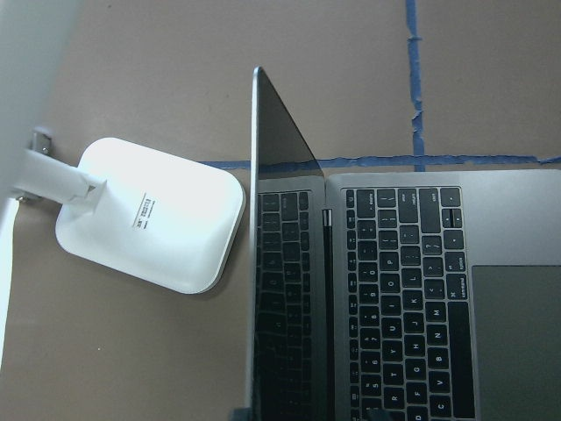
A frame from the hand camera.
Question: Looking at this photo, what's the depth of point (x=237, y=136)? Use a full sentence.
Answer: In camera coordinates, point (x=237, y=136) has a depth of 40.5cm.

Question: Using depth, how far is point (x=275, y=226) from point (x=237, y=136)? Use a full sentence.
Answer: Measured point to point, point (x=275, y=226) and point (x=237, y=136) are 21.0cm apart.

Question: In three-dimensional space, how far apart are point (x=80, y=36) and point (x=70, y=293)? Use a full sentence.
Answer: Measured in 3D, the distance from point (x=80, y=36) to point (x=70, y=293) is 27.9cm.

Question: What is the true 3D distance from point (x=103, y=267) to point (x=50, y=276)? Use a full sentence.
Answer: Point (x=50, y=276) lies at a distance from point (x=103, y=267) of about 5.6cm.

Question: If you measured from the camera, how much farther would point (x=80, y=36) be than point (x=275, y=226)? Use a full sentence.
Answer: Relative to the camera, point (x=80, y=36) is deeper than point (x=275, y=226) by 23.2cm.

